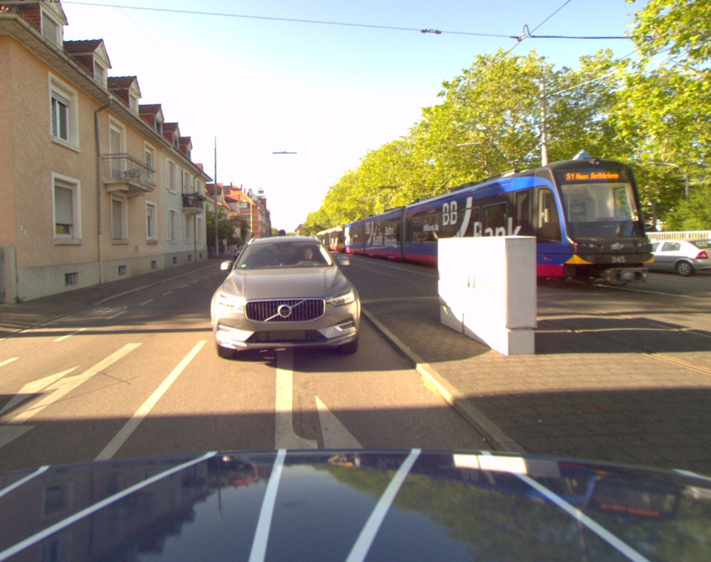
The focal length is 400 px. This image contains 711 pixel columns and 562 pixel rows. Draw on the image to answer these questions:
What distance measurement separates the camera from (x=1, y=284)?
8.80 m

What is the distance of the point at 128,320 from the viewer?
334 inches

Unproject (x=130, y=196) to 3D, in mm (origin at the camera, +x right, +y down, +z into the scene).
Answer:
(-10328, -3844, 16277)

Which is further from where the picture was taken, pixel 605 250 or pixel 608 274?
pixel 608 274

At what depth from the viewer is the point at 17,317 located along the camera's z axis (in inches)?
323

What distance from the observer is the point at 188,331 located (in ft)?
24.2

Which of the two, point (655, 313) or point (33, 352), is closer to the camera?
point (33, 352)

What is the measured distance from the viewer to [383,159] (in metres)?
46.4

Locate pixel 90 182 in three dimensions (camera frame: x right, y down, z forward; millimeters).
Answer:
(-9836, -3620, 12896)

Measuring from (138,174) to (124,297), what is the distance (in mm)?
6440

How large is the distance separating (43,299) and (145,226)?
9.04 meters

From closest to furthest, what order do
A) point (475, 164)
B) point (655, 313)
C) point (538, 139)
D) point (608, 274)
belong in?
point (655, 313) < point (608, 274) < point (538, 139) < point (475, 164)

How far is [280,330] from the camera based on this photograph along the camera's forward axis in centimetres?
454

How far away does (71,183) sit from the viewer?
38.2ft

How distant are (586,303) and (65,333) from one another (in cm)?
1127

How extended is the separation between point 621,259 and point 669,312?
1.65 m

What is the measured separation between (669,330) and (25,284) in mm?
14032

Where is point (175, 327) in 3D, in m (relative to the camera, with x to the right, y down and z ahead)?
(-3.78, 0.97, 7.76)

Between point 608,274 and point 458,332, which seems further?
point 608,274

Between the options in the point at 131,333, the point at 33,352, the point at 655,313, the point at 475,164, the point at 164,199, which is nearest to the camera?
the point at 33,352

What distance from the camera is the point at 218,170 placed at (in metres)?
37.4

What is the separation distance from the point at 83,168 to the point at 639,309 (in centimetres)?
1619

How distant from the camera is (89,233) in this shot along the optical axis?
13.0 m
